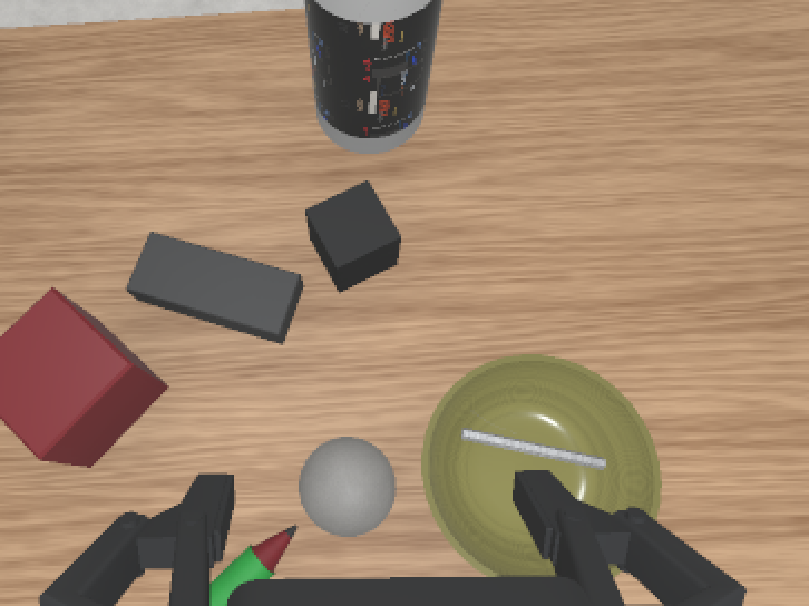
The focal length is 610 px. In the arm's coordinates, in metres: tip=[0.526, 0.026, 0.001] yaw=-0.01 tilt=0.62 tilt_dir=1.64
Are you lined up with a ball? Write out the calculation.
Ball: at (346, 486)
Spot straight below the gripper: (369, 492)
Error right in the image ≈ -0.009 m
Error up in the image ≈ 0.003 m
Image right, in the arm's axes = (cos(yaw), sin(yaw)) = (cos(-0.01), sin(-0.01)) = (1.000, -0.010)
Image up, in the arm's axes = (-sin(yaw), cos(yaw)) = (0.010, 1.000)
Move = error right · image right + error up · image up = -0.009 · (1.000, -0.010) + 0.003 · (0.010, 1.000) = (-0.009, 0.003) m
Goal = tip + move = (0.526, 0.026) + (-0.009, 0.003) = (0.517, 0.029) m
Distance to move = √((-0.009)² + 0.003²) = 0.009 m
Lined up (within 0.02 m)? 0.009 < 0.02, so yes
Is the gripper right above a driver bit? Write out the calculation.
Driver bit: at (533, 448)
Spot straight below the gripper: (369, 492)
Error right in the image ≈ 0.076 m
Error up in the image ≈ 0.020 m
Image right, in the arm's axes = (cos(yaw), sin(yaw)) = (cos(-0.01), sin(-0.01)) = (1.000, -0.010)
Image up, in the arm's axes = (-sin(yaw), cos(yaw)) = (0.010, 1.000)
Move = error right · image right + error up · image up = 0.076 · (1.000, -0.010) + 0.020 · (0.010, 1.000) = (0.076, 0.019) m
Goal = tip + move = (0.526, 0.026) + (0.076, 0.019) = (0.602, 0.045) m
Distance to move = √(0.076² + 0.019²) = 0.078 m
Lined up (within 0.02 m)? 0.078 ≥ 0.02, so no
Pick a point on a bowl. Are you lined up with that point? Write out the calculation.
Bowl: at (542, 417)
Spot straight below the gripper: (369, 492)
Error right in the image ≈ 0.085 m
Error up in the image ≈ 0.035 m
Image right, in the arm's axes = (cos(yaw), sin(yaw)) = (cos(-0.01), sin(-0.01)) = (1.000, -0.010)
Image up, in the arm's axes = (-sin(yaw), cos(yaw)) = (0.010, 1.000)
Move = error right · image right + error up · image up = 0.085 · (1.000, -0.010) + 0.035 · (0.010, 1.000) = (0.085, 0.034) m
Goal = tip + move = (0.526, 0.026) + (0.085, 0.034) = (0.611, 0.060) m
Distance to move = √(0.085² + 0.034²) = 0.092 m
Lined up (within 0.02 m)? 0.092 ≥ 0.02, so no
